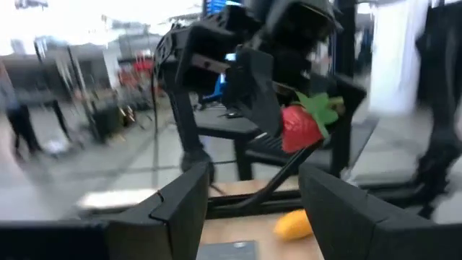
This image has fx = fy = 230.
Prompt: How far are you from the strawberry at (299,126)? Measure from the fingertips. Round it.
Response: 7 centimetres.

